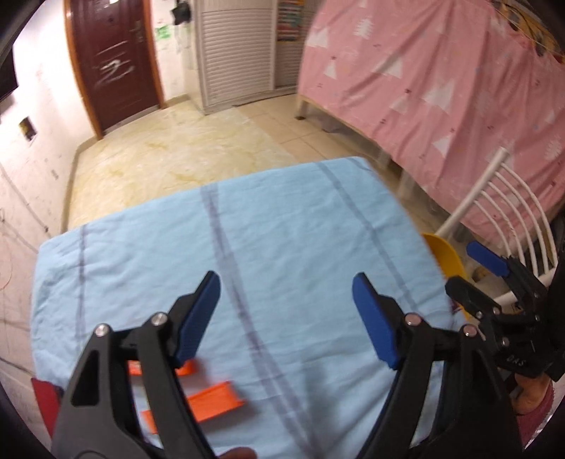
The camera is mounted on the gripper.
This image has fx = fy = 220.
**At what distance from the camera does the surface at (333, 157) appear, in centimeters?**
approximately 153.6 cm

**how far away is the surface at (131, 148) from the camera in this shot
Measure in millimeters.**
approximately 1506 mm

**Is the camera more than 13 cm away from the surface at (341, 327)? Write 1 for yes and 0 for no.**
1

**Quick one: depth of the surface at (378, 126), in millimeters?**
approximately 1211 mm

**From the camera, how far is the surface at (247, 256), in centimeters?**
approximately 22.3 cm

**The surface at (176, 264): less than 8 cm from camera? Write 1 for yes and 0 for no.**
0

